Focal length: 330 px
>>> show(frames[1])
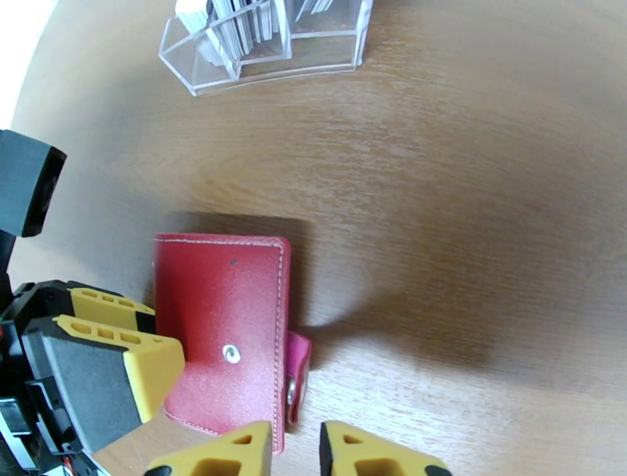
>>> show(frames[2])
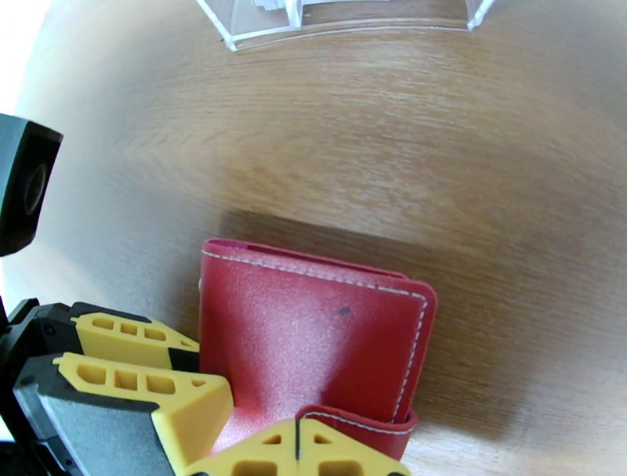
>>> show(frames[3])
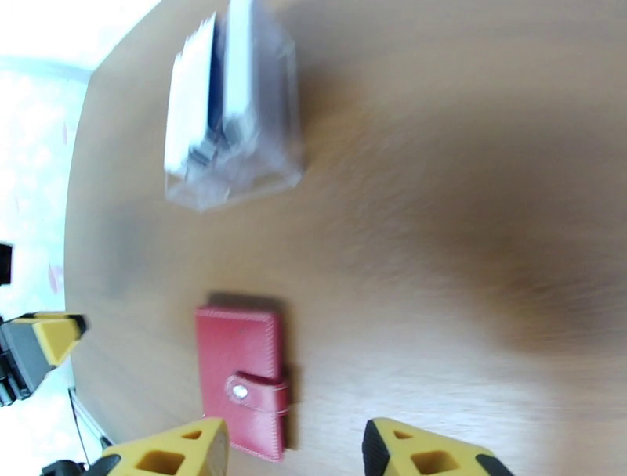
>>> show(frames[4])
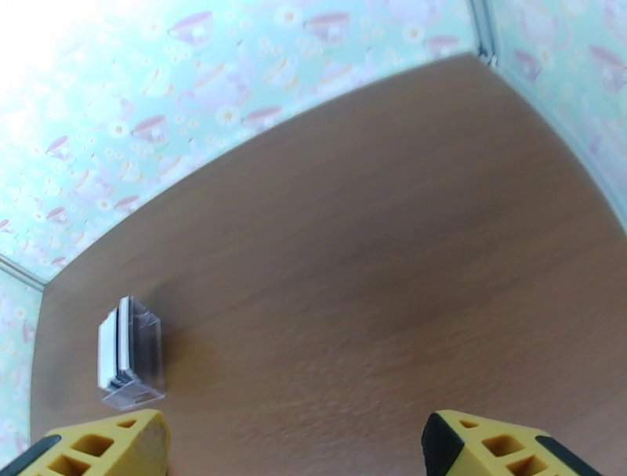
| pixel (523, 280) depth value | 23.9 cm. |
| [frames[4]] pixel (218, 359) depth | 32.7 cm. |
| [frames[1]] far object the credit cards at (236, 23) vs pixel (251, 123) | Pixel (251, 123). |
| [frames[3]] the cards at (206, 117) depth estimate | 14.9 cm. |
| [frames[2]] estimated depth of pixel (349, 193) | 10.2 cm. |
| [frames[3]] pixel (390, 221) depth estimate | 16.9 cm. |
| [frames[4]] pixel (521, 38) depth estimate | 29.4 cm. |
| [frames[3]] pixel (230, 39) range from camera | 13.6 cm. |
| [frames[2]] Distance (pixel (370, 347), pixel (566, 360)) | 6.8 cm. |
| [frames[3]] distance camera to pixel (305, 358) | 19.9 cm. |
